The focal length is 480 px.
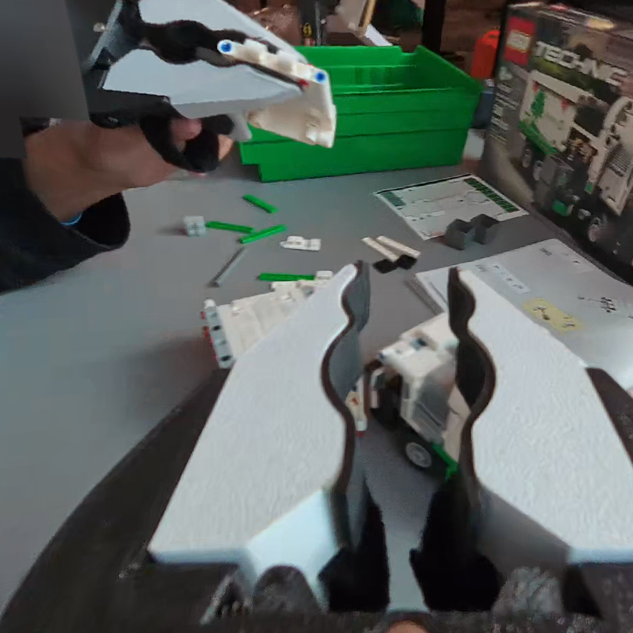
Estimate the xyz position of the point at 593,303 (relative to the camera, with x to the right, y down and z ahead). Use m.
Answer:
(0.244, -0.012, 0.381)

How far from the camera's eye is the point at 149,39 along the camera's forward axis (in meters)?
0.300

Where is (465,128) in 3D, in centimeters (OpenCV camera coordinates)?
(19.5, -24.1, 59.1)

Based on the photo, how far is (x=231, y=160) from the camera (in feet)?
2.137

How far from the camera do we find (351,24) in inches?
45.28

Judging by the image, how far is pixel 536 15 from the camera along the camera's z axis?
1.479 feet

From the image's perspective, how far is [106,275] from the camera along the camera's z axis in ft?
1.530

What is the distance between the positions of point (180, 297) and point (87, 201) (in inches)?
3.86

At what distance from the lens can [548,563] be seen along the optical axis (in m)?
0.058

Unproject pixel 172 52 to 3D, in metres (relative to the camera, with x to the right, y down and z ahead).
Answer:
(-0.073, -0.144, 0.287)

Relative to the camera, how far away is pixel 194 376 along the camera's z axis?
1.202ft

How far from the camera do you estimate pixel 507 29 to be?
49.3 centimetres

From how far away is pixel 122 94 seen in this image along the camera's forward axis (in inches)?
10.69
